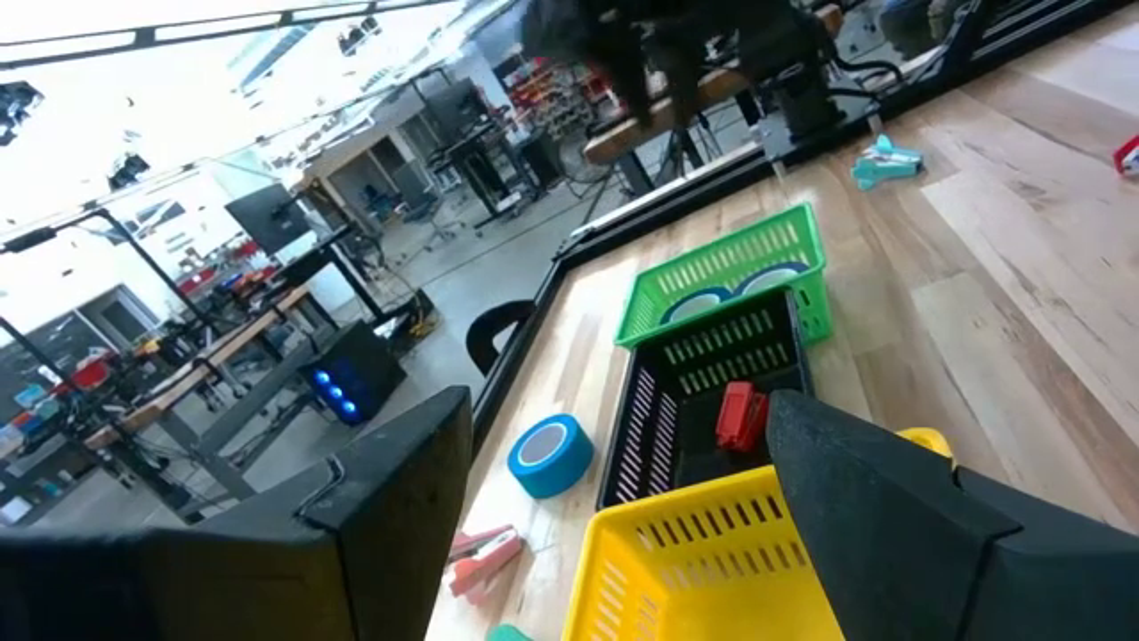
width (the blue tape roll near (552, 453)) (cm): 6
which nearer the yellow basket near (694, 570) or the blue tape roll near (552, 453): yellow basket
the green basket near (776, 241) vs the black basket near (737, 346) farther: green basket
